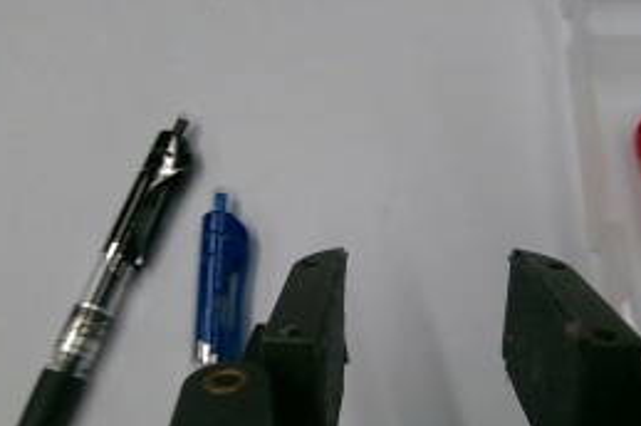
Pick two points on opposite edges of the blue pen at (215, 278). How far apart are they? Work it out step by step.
True span ≈ 1.4 cm
Endpoints: (198, 277), (243, 280)
Span in pixels = √((243 - 198)² + (280 - 277)²) = 45 px
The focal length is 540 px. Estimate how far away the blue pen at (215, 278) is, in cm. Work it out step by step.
Distance = focal length · true span / span in pixels = 540 · 1.4 / 45 = 16.8 cm
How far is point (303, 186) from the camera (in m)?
0.191
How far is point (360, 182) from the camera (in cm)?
19.1
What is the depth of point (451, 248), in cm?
17.9
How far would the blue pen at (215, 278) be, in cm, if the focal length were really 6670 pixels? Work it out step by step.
Distance = focal length · true span / span in pixels = 6670 · 1.4 / 45 = 207.5 cm
